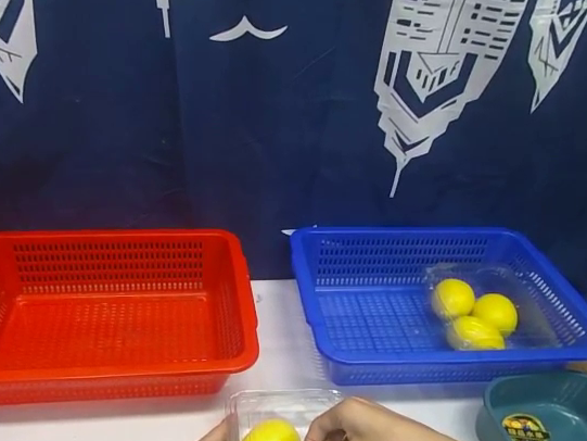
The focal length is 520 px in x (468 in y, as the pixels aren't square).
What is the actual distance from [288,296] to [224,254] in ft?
0.447

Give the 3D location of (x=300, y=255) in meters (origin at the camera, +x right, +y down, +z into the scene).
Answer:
(0.009, 0.053, 0.678)

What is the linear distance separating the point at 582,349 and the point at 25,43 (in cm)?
71.1

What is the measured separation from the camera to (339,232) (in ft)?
2.427

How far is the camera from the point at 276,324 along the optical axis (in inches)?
28.27

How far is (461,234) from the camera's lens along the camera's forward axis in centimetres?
76.5

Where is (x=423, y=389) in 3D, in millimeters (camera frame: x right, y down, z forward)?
(161, 235, 636)

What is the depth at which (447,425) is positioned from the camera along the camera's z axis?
58.6cm

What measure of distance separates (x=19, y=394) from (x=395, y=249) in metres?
0.527

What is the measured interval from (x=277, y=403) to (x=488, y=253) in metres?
0.432

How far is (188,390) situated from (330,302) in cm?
26.6

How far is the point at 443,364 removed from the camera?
2.061 ft

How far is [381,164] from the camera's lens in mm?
693

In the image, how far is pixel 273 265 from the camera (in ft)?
2.483

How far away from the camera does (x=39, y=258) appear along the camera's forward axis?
2.204ft

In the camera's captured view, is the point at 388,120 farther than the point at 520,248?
No

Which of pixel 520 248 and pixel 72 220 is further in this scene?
pixel 520 248

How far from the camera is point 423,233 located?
761 millimetres

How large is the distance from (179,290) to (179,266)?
0.044 m

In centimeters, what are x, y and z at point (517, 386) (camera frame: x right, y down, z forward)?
(26.4, 21.9, 61.3)
